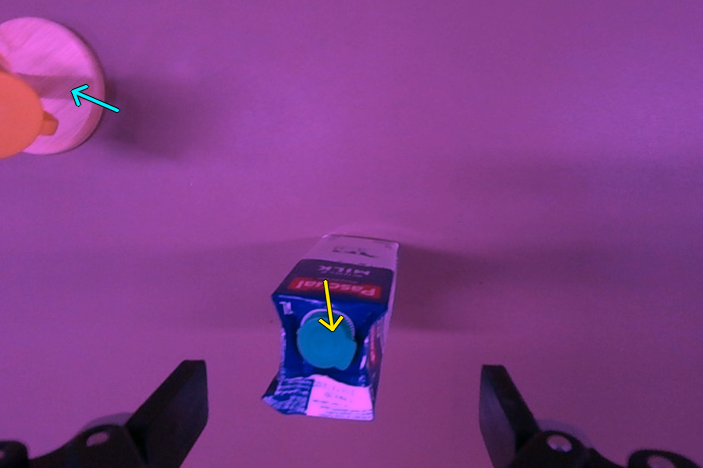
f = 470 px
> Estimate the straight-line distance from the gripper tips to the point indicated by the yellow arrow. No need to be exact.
My estimate: 10cm.
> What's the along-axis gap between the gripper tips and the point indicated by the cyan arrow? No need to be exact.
Roughly 30cm ahead of the tips.
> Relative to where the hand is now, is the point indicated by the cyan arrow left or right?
Easy: left.
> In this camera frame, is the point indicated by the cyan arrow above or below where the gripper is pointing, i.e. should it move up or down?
Move the hand up.
